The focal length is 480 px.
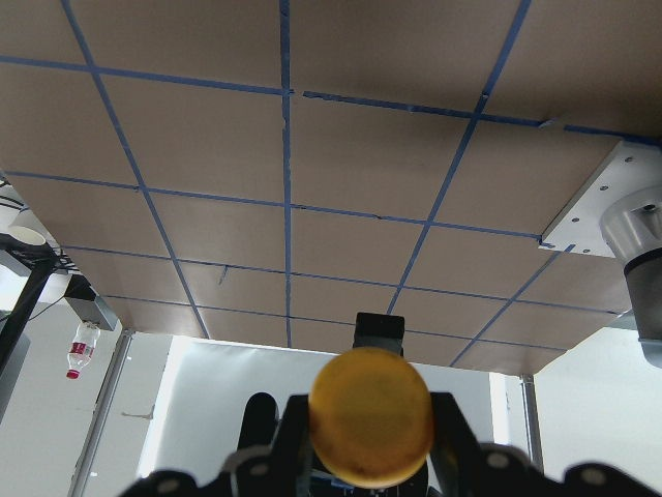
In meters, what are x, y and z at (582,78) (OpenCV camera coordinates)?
(0.282, -0.194, 0.540)

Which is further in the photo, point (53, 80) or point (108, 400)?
point (108, 400)

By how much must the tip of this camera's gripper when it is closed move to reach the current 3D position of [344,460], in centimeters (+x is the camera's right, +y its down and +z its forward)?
(-0.9, 0.1, -2.6)

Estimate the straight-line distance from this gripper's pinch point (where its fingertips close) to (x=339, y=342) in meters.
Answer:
1.17

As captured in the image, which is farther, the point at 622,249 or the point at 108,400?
the point at 108,400

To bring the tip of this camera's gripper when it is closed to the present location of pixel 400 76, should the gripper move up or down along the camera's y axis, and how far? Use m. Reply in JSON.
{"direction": "up", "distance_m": 0.260}

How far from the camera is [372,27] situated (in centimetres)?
51.0

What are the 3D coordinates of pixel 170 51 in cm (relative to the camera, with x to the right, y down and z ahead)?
(-18.8, -23.1, 55.6)

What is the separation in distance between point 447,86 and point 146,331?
112.8cm

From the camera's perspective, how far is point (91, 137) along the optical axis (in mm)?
690

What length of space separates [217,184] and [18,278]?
2.823 feet

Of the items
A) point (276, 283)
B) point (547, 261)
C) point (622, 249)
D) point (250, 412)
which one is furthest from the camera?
point (276, 283)

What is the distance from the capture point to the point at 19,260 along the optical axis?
45.22 inches

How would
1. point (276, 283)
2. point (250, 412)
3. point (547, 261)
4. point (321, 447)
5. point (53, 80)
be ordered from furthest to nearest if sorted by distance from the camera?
point (276, 283) → point (547, 261) → point (53, 80) → point (250, 412) → point (321, 447)

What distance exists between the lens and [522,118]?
596 millimetres

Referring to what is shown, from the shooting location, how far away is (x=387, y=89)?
578mm

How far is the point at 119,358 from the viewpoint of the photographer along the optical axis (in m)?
1.32

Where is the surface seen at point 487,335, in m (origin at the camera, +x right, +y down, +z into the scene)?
(0.384, 0.212, 1.187)

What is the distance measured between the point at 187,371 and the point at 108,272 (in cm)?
142.3

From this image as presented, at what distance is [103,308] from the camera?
50.62 inches

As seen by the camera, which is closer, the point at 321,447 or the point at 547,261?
the point at 321,447

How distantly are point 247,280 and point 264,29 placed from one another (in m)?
0.62

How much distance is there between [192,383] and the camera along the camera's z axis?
233.8cm

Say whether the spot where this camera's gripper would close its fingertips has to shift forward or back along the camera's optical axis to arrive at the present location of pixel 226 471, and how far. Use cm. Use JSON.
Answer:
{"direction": "back", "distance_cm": 4.4}

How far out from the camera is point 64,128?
67.9 centimetres

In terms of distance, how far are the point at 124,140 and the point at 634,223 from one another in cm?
73.4

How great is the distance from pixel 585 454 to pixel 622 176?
212.3cm
